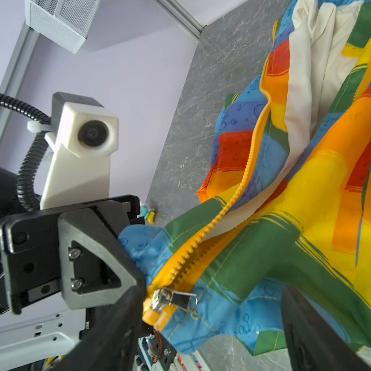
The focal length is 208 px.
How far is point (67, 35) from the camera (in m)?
0.450
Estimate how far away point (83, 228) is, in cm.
13.6
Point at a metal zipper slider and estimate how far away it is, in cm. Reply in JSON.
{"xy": [173, 300], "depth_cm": 10.9}
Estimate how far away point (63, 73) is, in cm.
53.8
